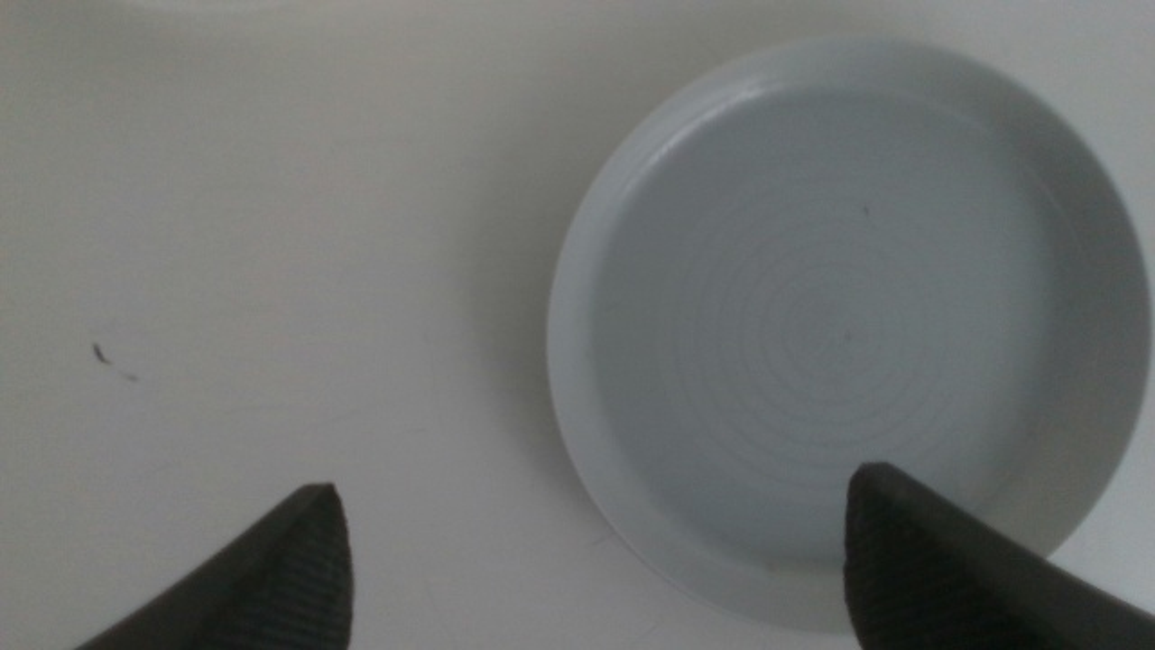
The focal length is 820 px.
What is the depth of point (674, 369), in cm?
26.4
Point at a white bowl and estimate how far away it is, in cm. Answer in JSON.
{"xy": [849, 298], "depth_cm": 26.4}
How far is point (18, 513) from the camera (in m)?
0.264
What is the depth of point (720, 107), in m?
0.269
